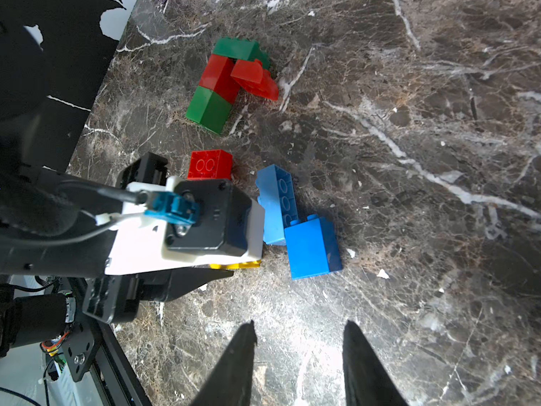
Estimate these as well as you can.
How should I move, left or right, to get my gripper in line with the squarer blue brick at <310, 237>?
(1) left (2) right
(2)
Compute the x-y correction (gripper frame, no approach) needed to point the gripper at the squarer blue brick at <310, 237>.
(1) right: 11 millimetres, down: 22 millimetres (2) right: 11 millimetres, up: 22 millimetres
(1)
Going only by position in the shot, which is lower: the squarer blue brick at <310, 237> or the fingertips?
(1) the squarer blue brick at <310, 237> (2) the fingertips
(2)
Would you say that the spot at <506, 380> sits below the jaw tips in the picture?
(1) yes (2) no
(1)
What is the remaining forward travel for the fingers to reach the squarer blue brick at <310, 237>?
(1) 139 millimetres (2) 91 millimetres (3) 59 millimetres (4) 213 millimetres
(2)
